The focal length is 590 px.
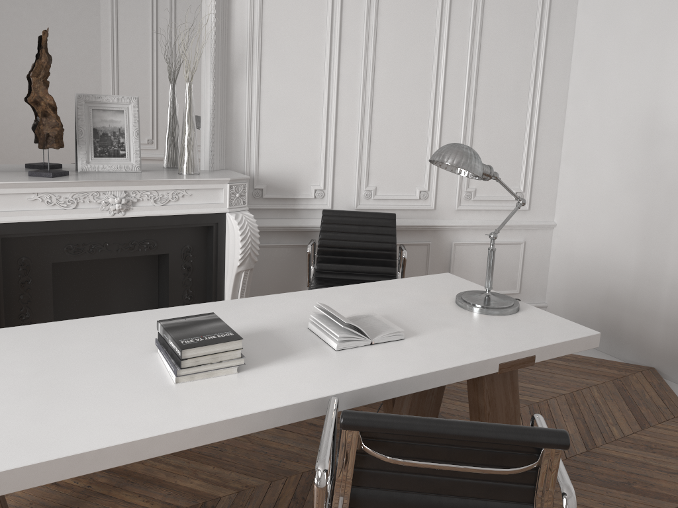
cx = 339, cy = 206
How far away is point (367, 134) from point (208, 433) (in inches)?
108

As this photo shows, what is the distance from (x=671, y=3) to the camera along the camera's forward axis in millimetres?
3615

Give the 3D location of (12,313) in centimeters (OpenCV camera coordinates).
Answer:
(-168, 55, 301)

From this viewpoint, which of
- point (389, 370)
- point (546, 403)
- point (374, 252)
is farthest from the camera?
point (374, 252)

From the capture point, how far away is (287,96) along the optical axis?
379cm

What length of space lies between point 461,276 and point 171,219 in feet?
7.16

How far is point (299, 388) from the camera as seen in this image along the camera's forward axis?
5.57 ft

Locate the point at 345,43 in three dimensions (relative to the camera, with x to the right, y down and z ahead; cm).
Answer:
(5, -107, 383)

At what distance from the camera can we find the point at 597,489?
251 centimetres

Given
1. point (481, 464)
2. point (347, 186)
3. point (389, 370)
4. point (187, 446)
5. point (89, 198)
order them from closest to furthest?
1. point (481, 464)
2. point (187, 446)
3. point (389, 370)
4. point (89, 198)
5. point (347, 186)

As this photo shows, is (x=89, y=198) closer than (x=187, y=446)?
No

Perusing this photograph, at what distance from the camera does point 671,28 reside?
11.9ft

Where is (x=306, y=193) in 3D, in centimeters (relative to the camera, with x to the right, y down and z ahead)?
(-22, -9, 393)

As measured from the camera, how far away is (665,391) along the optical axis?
11.4 ft

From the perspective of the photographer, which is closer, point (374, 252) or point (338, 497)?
point (338, 497)

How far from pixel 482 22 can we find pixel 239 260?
232 cm

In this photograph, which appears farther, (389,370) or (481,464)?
(389,370)

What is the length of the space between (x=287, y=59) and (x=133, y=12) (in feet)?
3.13

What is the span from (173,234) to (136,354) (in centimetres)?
156

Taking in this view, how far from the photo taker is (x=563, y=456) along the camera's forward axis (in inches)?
108

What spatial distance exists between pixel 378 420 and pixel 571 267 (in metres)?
3.51

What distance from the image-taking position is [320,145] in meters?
3.90

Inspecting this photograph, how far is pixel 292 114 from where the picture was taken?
3.82 meters
